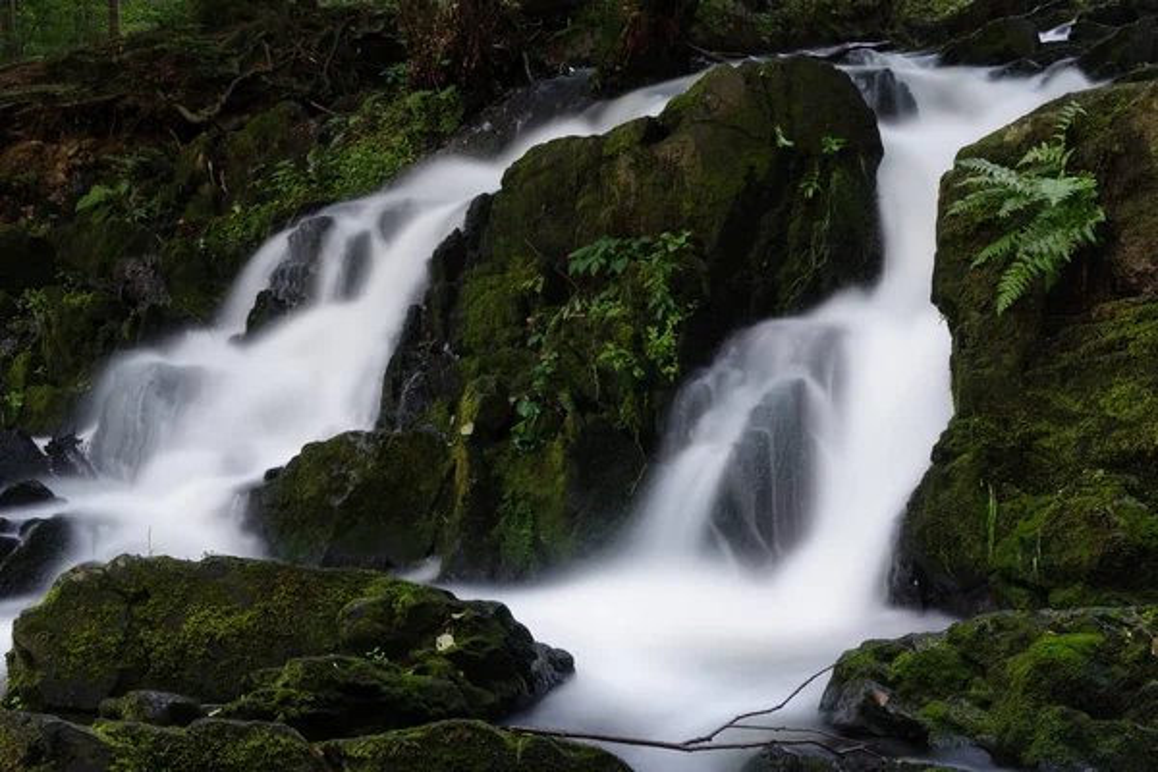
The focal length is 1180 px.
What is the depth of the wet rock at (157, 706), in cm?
418.4
